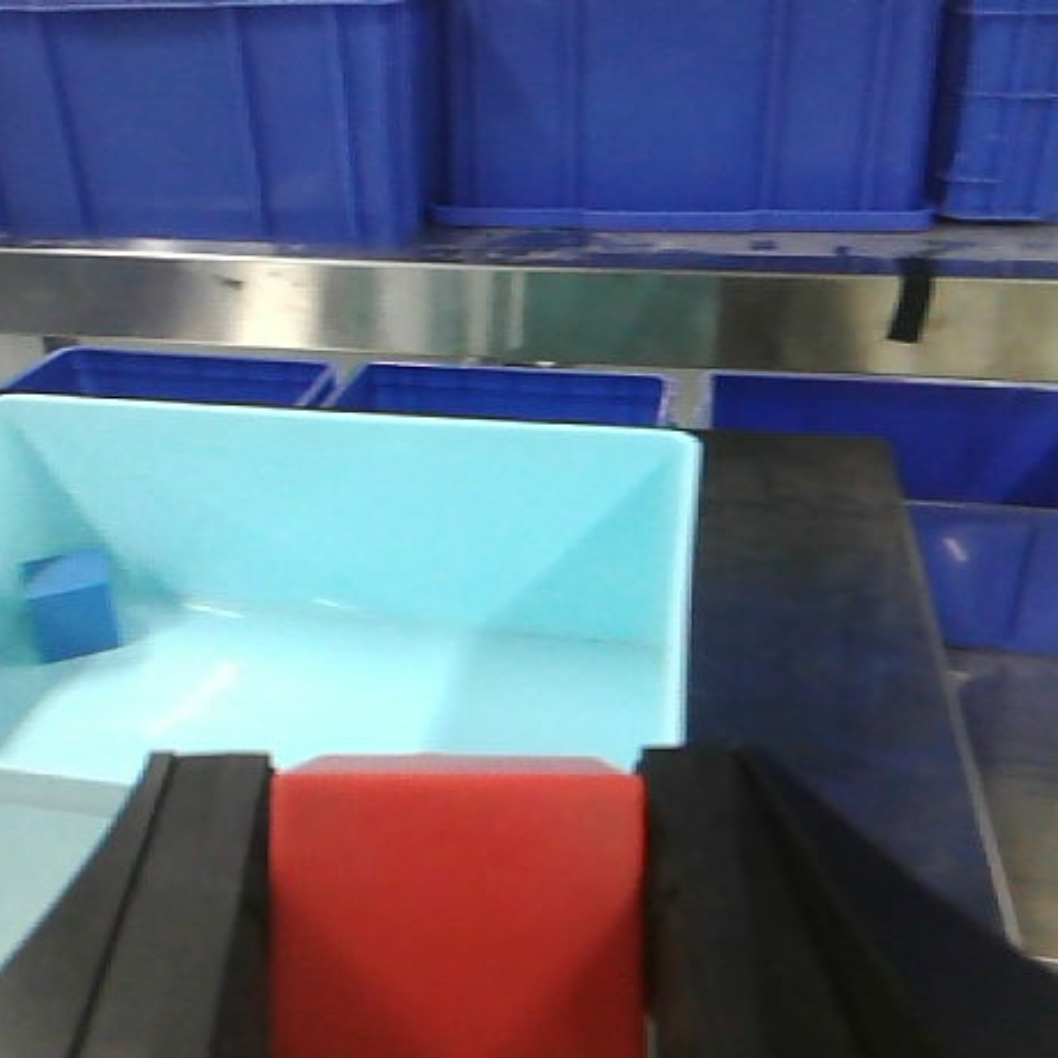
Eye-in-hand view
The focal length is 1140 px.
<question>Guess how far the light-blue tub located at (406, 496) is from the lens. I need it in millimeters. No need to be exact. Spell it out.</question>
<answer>Four hundred ninety-three millimetres.</answer>
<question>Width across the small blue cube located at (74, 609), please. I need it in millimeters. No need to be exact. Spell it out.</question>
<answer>Thirty-seven millimetres.</answer>
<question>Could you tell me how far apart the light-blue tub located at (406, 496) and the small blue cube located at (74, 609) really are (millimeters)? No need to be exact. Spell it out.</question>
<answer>One hundred fifty-two millimetres.</answer>
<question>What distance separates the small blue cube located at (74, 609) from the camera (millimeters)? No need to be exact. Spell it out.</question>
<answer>Four hundred ninety-five millimetres.</answer>
